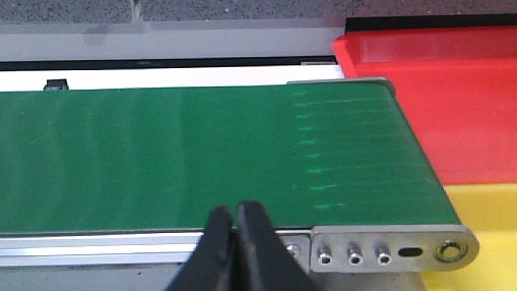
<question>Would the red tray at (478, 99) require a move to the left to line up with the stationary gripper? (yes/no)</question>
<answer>yes</answer>
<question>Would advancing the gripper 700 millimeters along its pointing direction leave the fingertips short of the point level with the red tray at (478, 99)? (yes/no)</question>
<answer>no</answer>
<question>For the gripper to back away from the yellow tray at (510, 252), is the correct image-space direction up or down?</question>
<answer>up</answer>
